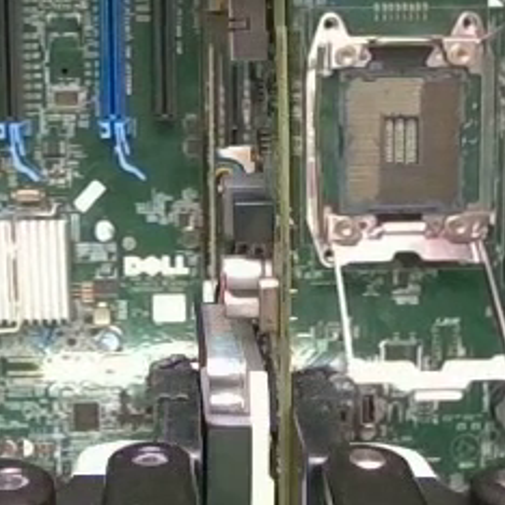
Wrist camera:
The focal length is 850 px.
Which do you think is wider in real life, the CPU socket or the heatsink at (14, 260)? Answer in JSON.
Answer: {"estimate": "CPU socket"}
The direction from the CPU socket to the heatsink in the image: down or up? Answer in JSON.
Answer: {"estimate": "down"}
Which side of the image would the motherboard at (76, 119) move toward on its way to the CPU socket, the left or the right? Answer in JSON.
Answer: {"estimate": "right"}
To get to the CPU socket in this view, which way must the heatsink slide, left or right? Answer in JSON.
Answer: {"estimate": "right"}
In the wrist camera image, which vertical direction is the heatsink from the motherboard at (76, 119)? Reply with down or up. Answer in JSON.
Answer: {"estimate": "down"}
